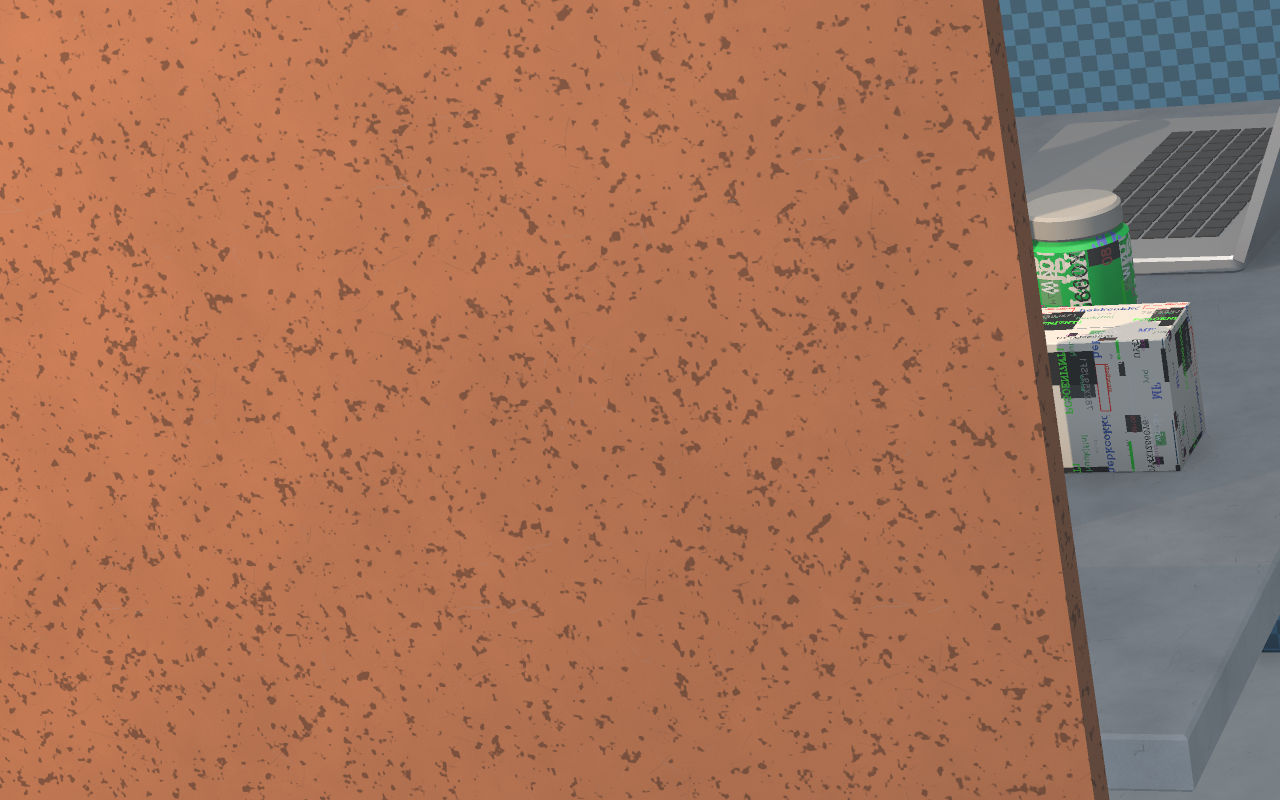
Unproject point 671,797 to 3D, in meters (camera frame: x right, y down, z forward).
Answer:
(0.014, 0.172, 1.387)

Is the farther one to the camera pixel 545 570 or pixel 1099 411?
pixel 1099 411

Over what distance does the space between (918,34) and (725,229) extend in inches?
4.63

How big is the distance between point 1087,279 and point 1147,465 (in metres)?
0.121

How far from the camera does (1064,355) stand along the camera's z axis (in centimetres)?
180.7

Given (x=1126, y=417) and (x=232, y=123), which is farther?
(x=1126, y=417)

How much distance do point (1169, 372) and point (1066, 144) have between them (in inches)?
27.55

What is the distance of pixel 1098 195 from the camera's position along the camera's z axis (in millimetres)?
1885

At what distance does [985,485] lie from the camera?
1276 mm

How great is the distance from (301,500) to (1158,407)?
23.26 inches

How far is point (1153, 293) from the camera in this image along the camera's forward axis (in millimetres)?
2119

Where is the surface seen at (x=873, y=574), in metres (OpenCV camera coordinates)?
(0.095, 0.071, 1.310)

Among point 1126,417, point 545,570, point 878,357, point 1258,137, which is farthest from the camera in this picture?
point 1258,137

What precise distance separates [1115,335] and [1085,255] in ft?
0.242

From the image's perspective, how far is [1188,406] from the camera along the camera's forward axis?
5.989ft

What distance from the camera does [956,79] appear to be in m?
1.219

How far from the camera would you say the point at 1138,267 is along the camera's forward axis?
7.078 ft

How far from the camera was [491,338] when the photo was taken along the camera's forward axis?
4.389ft

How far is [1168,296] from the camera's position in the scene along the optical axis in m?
2.108

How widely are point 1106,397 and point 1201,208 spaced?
47.0 cm

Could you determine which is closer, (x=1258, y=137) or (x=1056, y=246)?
(x=1056, y=246)

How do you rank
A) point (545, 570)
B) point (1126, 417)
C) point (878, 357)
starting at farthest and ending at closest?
point (1126, 417)
point (545, 570)
point (878, 357)

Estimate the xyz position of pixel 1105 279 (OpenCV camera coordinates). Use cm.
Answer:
(27.1, -7.0, 186.3)
